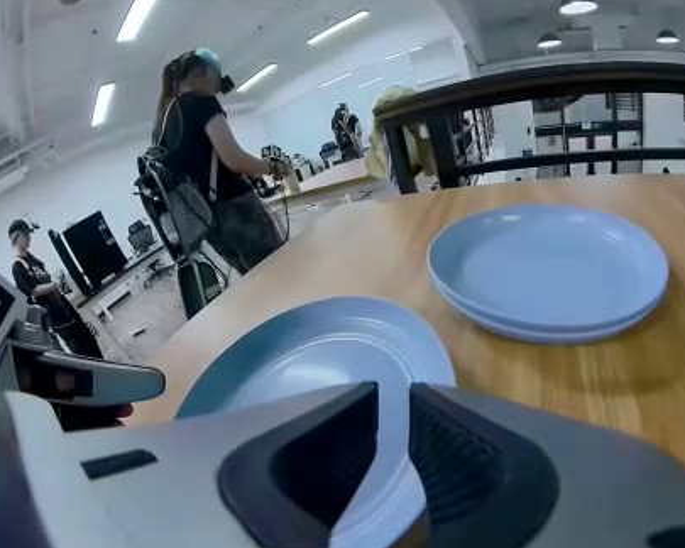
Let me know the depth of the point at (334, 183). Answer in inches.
49.3in.

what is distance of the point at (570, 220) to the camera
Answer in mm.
I'd estimate 242mm.

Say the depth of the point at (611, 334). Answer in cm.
Somewhere near 11.4cm.

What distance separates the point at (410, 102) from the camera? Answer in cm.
I'd estimate 59.7cm.

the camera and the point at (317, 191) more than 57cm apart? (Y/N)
Y

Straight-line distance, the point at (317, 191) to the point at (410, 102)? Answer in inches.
About 31.2in apart.

